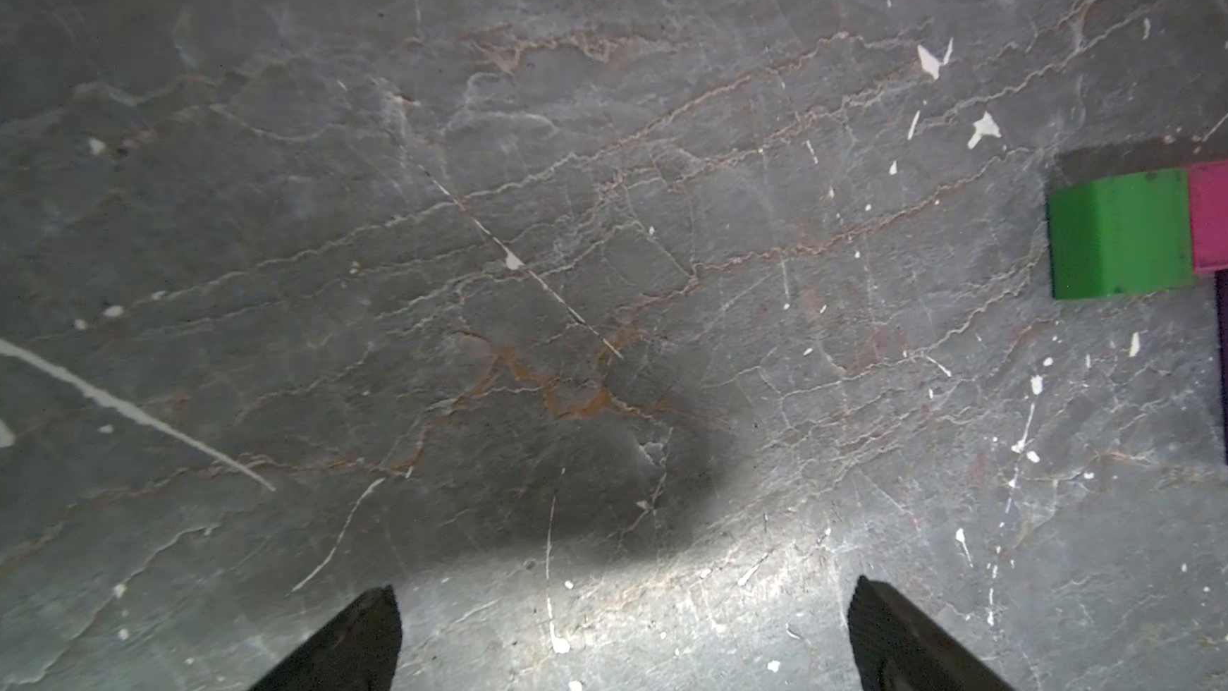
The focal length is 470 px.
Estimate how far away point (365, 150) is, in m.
0.114
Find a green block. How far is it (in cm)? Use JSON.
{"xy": [1118, 221], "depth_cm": 12.8}
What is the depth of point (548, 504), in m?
0.123
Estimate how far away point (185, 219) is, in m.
0.109
